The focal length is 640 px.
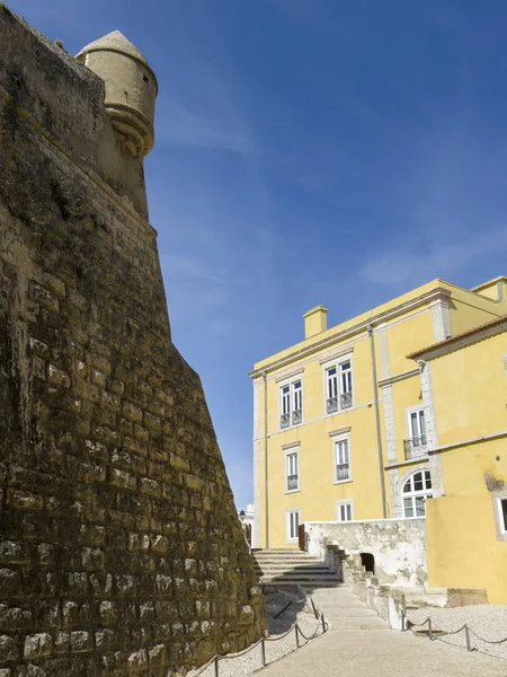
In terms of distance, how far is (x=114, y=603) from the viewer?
5242mm

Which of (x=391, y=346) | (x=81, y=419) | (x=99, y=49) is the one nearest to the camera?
(x=81, y=419)

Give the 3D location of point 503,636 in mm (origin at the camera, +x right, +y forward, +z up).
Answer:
(3646, 9336, -4354)

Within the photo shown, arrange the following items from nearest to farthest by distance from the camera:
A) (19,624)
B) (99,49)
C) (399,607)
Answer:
(19,624)
(99,49)
(399,607)

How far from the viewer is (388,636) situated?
940 cm

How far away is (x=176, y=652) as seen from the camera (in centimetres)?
593

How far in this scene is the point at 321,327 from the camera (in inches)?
1048

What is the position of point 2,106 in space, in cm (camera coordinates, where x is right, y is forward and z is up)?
(-225, 573, 208)

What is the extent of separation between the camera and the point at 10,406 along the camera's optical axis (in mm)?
4703

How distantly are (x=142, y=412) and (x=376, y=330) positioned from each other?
56.9ft

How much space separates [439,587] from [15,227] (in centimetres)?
1155

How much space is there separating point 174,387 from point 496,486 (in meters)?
8.70

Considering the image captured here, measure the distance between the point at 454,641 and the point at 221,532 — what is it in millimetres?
4124

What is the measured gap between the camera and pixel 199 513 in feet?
23.2

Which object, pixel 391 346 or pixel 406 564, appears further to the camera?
pixel 391 346

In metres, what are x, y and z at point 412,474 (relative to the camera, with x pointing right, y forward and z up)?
(5.04, 20.20, -4.29)

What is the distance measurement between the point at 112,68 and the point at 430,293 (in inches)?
592

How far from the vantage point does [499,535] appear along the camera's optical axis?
12.6m

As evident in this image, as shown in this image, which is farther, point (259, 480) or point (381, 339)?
point (259, 480)

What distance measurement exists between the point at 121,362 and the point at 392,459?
1621 centimetres

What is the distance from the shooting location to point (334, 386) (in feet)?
79.7

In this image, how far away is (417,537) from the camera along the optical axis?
48.2 ft
